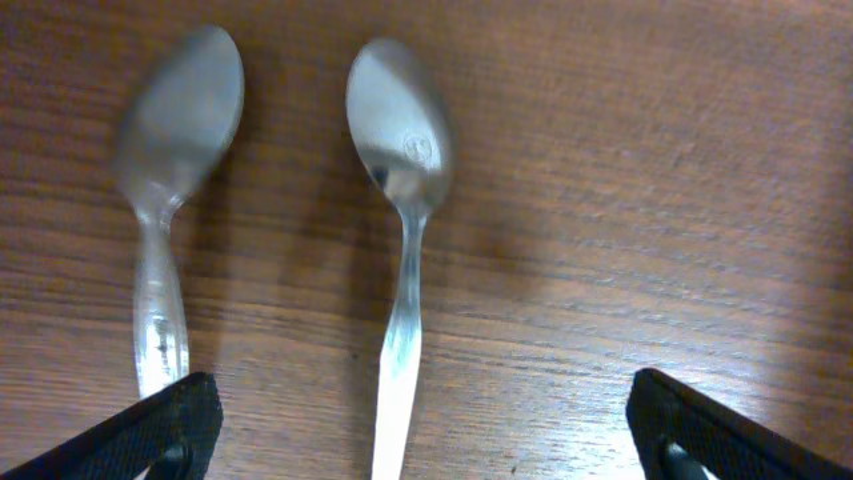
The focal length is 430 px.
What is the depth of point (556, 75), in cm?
10.9
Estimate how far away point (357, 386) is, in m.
0.118
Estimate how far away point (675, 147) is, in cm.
11.3
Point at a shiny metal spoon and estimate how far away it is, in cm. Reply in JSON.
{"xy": [176, 134], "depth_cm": 9.4}
